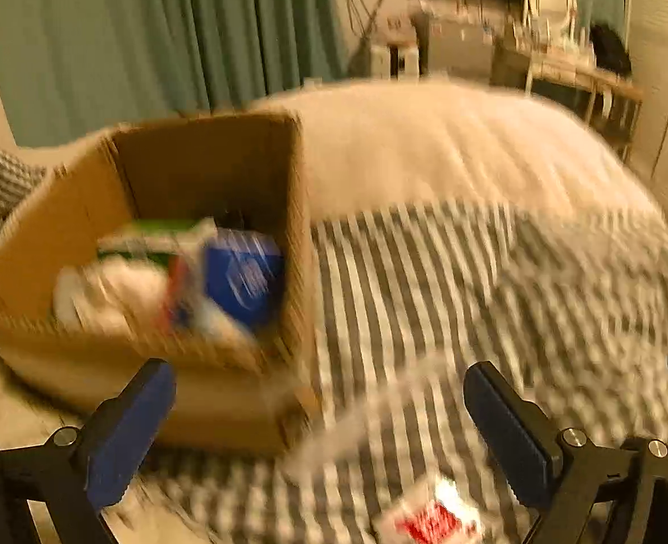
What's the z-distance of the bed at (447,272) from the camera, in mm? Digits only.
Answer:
328
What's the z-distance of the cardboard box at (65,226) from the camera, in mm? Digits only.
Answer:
247
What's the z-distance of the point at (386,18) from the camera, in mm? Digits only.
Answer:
1751
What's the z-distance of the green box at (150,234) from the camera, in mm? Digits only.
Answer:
266
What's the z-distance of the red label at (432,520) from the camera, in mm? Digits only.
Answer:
186
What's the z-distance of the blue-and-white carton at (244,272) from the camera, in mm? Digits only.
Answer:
167
